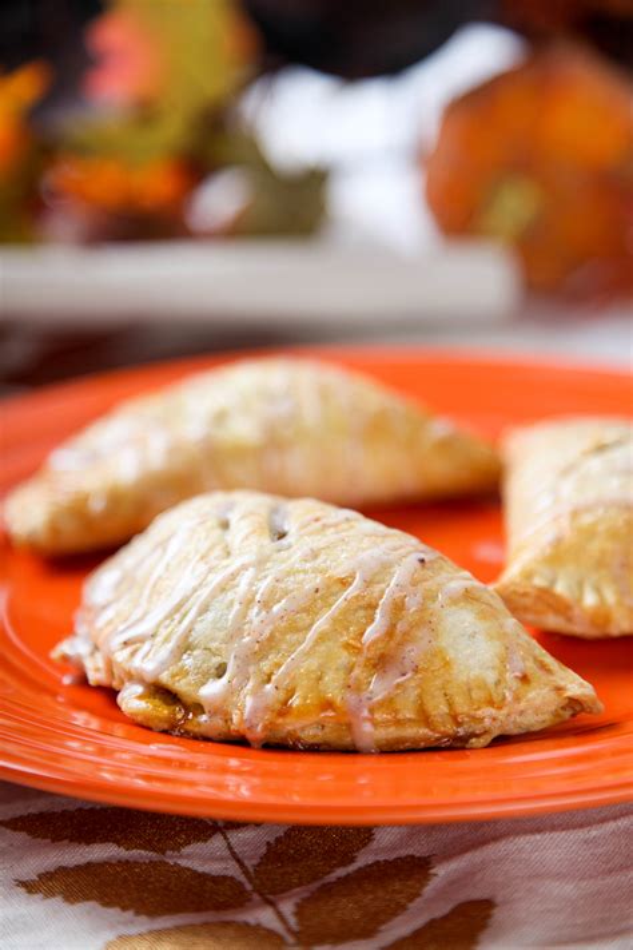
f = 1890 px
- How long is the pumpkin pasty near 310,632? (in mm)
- about 115 mm
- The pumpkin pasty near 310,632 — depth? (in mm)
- about 420 mm
